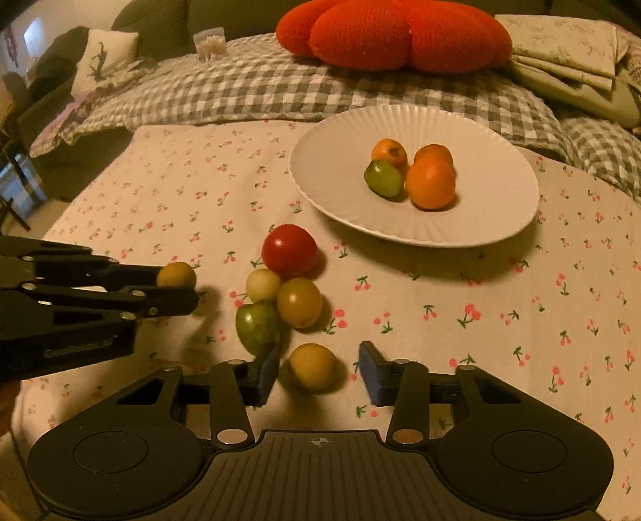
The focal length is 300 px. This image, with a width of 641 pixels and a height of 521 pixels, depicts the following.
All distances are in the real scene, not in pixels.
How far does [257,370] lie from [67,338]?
79mm

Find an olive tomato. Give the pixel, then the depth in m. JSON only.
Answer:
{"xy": [299, 301], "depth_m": 0.177}

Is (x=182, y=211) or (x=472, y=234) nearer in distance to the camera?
(x=472, y=234)

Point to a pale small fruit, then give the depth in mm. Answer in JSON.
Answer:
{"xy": [263, 285], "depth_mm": 189}

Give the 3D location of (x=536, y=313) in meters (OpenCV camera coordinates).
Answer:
(0.150, 0.025, 0.170)

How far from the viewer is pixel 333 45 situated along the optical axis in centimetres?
27.9

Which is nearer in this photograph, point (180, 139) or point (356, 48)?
point (356, 48)

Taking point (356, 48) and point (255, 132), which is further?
point (255, 132)

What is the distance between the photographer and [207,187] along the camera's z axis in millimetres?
294

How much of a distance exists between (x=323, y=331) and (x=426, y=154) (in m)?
0.177

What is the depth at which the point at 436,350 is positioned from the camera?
6.57 inches

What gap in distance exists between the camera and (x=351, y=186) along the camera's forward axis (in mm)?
243

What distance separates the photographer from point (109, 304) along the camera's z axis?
0.375 ft

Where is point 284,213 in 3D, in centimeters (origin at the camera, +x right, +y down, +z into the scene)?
(-3.2, -5.5, 25.2)

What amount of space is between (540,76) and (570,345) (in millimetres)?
452

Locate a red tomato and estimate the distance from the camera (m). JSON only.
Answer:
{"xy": [289, 251], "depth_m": 0.198}

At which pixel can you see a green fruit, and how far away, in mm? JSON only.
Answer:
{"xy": [257, 327], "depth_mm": 169}

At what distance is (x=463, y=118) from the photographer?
0.850 ft

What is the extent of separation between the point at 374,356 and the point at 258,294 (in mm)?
98

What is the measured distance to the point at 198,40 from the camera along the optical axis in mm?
465

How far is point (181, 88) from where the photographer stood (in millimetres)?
398

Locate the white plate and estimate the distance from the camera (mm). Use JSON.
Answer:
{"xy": [493, 188], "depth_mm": 220}
